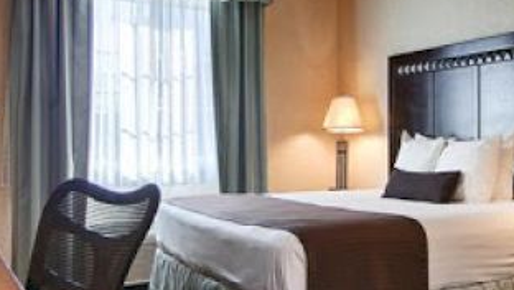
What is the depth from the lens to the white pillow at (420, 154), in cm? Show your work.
Edges: (399, 148), (441, 154)
Actual size across the line of sight ≈ 29.0 cm
Apparent size = √((441 - 399)² + (154 - 148)²) = 42 px
Focal length ≈ 610 px
Depth = focal length × actual size / apparent size = 610 × 29.0 / 42 = 421.2 cm
